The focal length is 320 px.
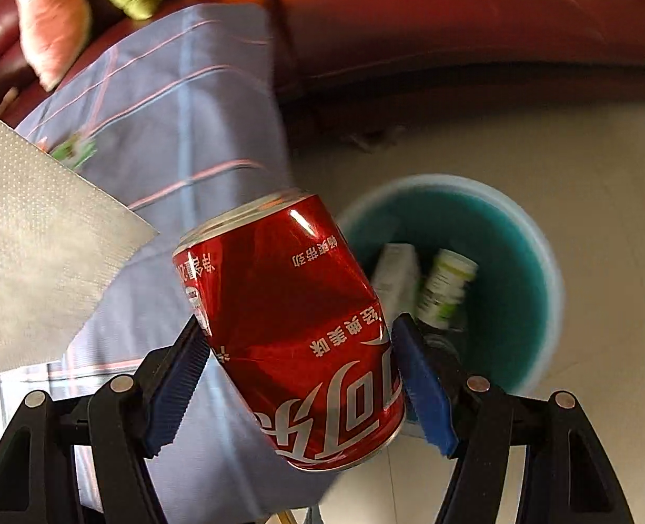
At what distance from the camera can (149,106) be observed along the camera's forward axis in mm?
314

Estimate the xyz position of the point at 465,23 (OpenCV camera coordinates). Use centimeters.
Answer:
(26.2, -40.8, 41.2)

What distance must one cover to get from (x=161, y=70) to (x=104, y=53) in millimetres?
234

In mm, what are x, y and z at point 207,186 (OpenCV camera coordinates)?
(-97, -63, 254)

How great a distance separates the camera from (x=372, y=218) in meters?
0.304

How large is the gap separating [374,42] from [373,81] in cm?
9.2

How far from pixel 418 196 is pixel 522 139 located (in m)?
0.698

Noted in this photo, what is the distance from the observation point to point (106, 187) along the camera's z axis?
0.283m

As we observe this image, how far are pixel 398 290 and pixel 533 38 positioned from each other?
0.573 m

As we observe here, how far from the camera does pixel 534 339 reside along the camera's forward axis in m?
0.246

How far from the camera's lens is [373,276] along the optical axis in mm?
361

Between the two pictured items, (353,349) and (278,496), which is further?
(278,496)

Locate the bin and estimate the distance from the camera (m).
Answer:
[538, 235], 0.247 m

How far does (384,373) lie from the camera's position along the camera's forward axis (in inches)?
4.02

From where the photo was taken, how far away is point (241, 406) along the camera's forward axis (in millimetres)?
193

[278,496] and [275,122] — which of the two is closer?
[278,496]

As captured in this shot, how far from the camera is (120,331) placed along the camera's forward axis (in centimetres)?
22.5
